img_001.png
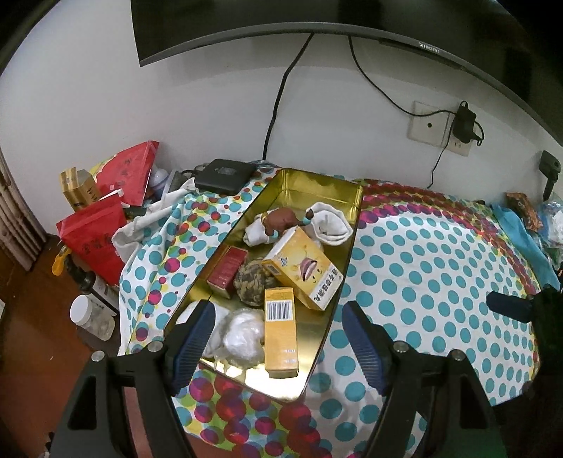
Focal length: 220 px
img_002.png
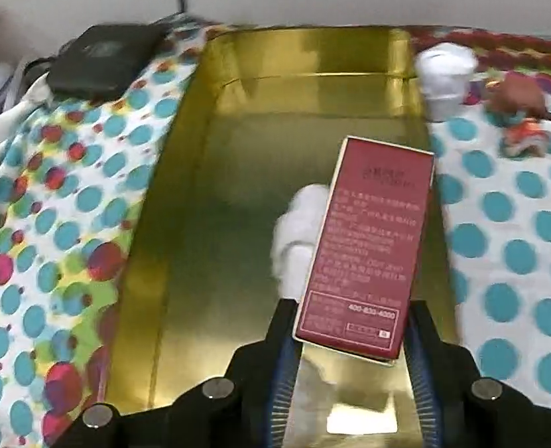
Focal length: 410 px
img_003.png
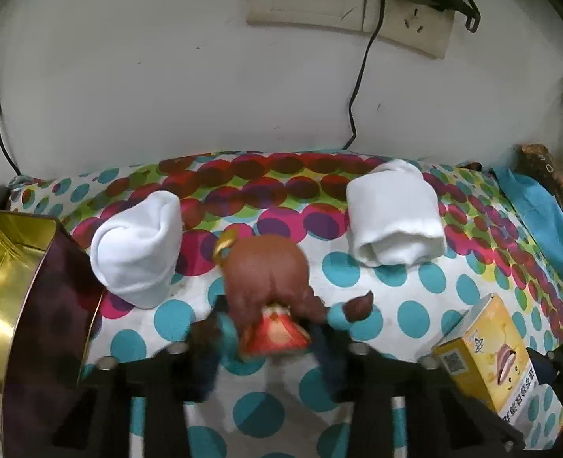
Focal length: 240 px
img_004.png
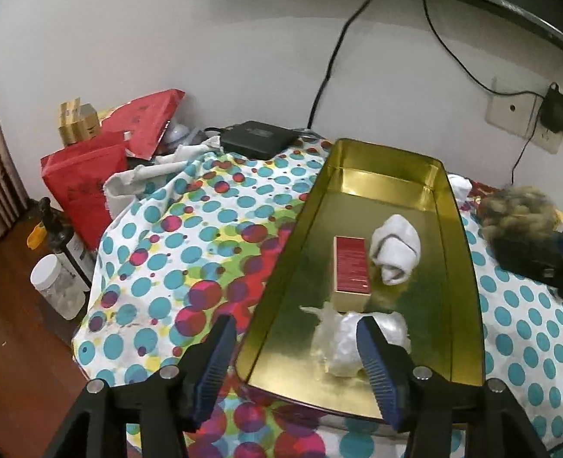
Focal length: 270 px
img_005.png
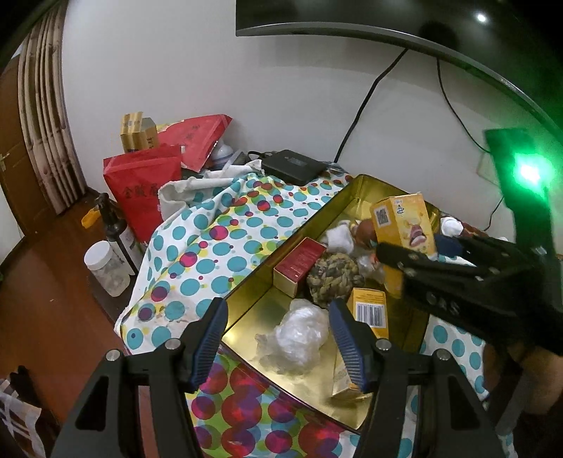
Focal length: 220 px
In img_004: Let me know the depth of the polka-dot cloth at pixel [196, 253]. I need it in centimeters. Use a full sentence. From where the picture was taken, the polka-dot cloth at pixel [196, 253] is about 26.8 cm away.
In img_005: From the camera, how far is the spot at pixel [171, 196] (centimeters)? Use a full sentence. In camera coordinates, the spot at pixel [171, 196] has a depth of 32.8 cm.
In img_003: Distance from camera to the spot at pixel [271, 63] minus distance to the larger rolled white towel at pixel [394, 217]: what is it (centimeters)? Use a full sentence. Behind the larger rolled white towel at pixel [394, 217], at a greater camera distance, sits the spot at pixel [271, 63], by 2.9 cm.
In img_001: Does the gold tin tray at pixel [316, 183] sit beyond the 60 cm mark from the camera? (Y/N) N
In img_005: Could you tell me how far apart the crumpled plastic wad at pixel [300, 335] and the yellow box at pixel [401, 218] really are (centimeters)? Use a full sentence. The yellow box at pixel [401, 218] lies at a distance from the crumpled plastic wad at pixel [300, 335] of about 12.2 cm.
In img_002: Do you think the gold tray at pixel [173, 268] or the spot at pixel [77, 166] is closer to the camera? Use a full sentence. Looking at the gold tray at pixel [173, 268] and the spot at pixel [77, 166], what sits nearer the lens is the gold tray at pixel [173, 268].
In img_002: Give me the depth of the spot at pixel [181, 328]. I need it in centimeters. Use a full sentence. In camera coordinates, the spot at pixel [181, 328] has a depth of 22.4 cm.
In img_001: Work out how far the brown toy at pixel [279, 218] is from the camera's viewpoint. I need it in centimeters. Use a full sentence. The range from the camera to the brown toy at pixel [279, 218] is 27.6 cm.
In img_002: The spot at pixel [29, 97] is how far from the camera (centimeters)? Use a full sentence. Looking through the camera, the spot at pixel [29, 97] is about 35.1 cm away.
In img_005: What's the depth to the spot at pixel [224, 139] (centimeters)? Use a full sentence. The spot at pixel [224, 139] lies at roughly 53.5 cm from the camera.
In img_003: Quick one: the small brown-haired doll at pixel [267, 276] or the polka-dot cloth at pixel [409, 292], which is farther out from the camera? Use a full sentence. Comparing the polka-dot cloth at pixel [409, 292] with the small brown-haired doll at pixel [267, 276], the object at greater depth is the polka-dot cloth.
